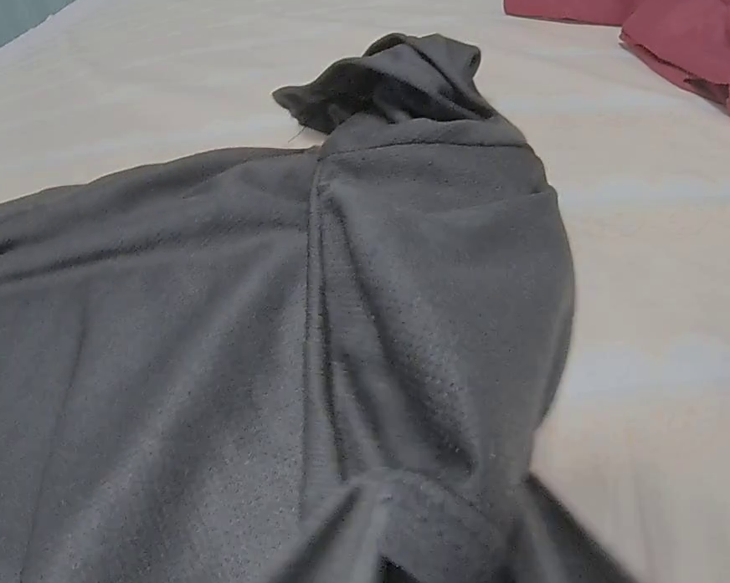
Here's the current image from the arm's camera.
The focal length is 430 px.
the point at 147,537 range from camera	92 mm
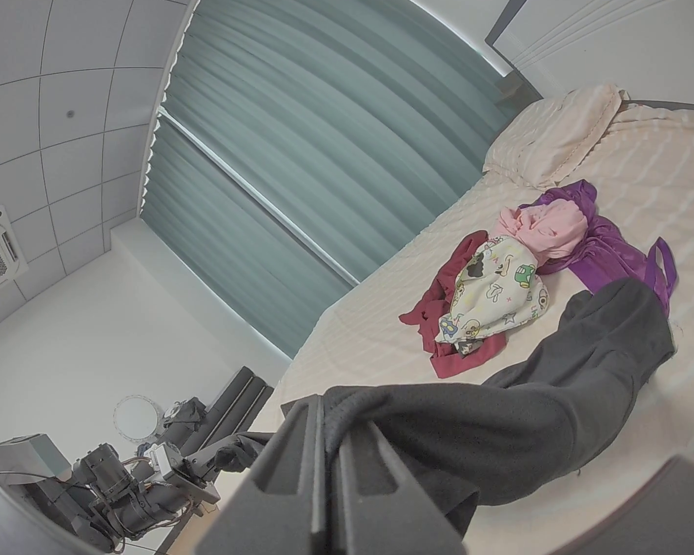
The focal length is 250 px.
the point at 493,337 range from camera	445 mm
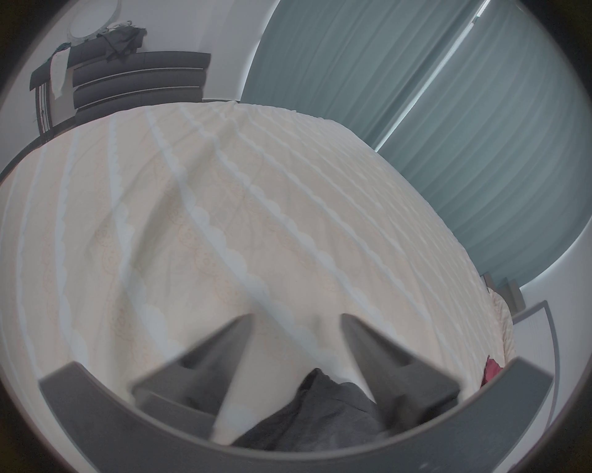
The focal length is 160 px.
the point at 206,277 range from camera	112 mm
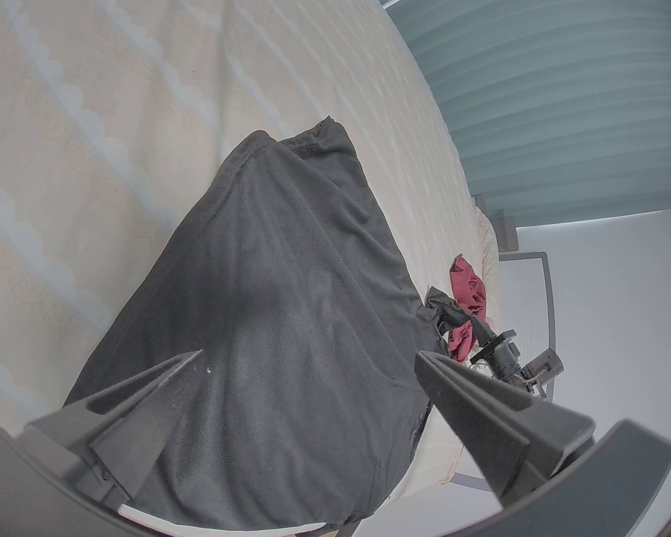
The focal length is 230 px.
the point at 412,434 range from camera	425 mm
